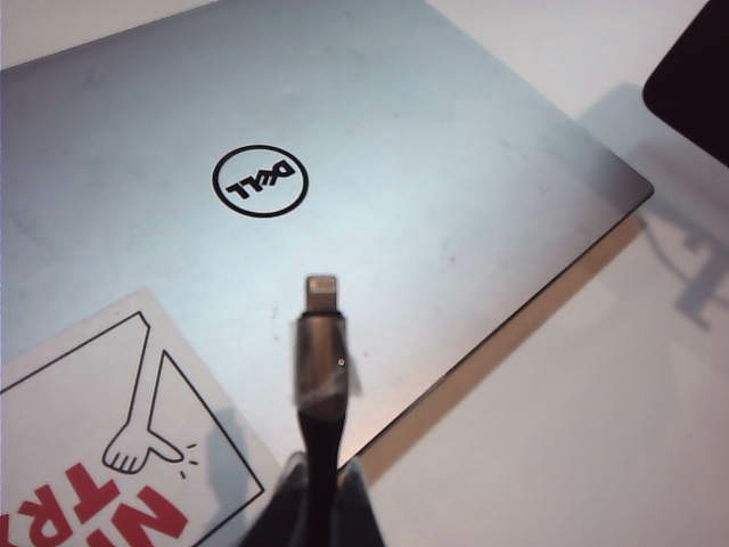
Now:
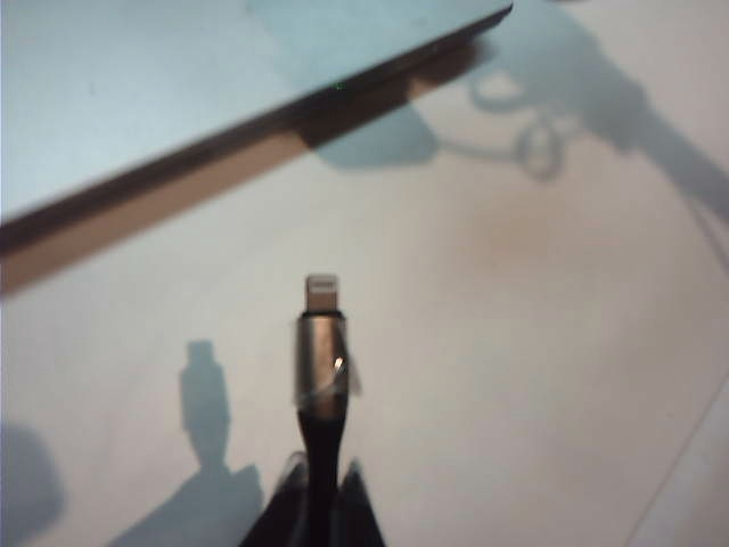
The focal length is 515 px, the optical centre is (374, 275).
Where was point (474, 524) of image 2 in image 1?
out of view
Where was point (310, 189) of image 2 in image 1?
[517, 391]
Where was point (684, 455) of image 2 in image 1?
out of view
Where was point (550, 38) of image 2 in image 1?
[689, 199]
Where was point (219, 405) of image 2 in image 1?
out of view
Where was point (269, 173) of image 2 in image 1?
[483, 383]
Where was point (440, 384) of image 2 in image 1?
out of view
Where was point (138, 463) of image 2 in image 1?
out of view
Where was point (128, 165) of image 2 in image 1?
[399, 410]
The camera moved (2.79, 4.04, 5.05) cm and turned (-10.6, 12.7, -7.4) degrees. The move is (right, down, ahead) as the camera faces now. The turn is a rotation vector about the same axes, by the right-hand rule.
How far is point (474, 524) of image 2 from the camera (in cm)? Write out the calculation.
Match in image 1: out of view, so can't triangulate
Estimated depth ≈ 16.3 cm
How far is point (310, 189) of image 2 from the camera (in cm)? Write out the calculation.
Match in image 1: (517, 391)
Lens distortion: small
Corrected for the turn = (517, 391) rotated by (10.6, -12.7, 7.4) degrees = (388, 301)
Parallax in y = 301 - 189 = 112 px
Pixels from centre = 301 - 275 = 26 px
Depth = (focal length × move down - pixels from centre × move ahead) / parallax = (515 × 4.04 - 26 × 5.05) / 112 = (2080.6 - 131.3) / 112 = 1949.3 / 112 = 17.4 cm
